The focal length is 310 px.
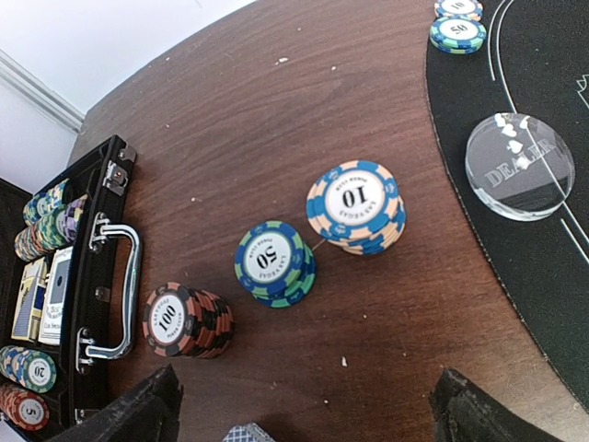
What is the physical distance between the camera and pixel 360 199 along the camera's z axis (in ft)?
0.454

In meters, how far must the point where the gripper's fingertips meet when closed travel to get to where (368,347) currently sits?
0.051

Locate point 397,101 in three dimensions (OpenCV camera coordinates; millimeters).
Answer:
(60, -81, 180)

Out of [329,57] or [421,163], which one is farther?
[329,57]

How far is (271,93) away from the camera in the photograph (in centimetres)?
22.8

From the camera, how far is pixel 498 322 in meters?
0.116

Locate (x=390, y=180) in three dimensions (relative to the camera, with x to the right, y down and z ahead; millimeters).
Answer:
(40, -23, 136)

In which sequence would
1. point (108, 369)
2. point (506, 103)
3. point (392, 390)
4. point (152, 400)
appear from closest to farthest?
point (152, 400)
point (392, 390)
point (506, 103)
point (108, 369)

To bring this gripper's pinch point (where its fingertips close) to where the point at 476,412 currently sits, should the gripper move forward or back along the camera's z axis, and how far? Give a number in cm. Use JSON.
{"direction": "back", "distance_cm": 2.7}

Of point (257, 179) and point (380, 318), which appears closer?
point (380, 318)

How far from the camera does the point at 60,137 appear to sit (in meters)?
0.411

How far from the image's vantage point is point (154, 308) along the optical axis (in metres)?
0.154

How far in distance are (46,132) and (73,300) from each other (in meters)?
0.389

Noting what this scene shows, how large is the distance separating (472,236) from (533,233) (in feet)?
0.104

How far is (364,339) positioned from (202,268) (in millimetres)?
110

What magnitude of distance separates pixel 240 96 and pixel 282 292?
0.176 m

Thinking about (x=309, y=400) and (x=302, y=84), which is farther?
(x=302, y=84)

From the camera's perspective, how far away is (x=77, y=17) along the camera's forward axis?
0.931ft

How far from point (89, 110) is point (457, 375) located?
0.589 m

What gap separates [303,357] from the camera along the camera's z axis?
0.475 ft

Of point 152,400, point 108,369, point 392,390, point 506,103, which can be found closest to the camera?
point 152,400

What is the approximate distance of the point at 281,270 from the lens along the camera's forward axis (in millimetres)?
152

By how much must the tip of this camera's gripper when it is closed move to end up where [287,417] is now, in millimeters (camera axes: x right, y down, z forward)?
(-9, 41, 42)

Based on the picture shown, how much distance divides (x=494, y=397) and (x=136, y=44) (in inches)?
21.20

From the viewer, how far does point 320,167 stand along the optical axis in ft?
0.601

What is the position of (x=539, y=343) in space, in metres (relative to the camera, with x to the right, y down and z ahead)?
(0.104, 0.050, 0.103)

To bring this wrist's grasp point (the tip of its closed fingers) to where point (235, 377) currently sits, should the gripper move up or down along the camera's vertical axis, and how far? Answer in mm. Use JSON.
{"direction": "down", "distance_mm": 27}
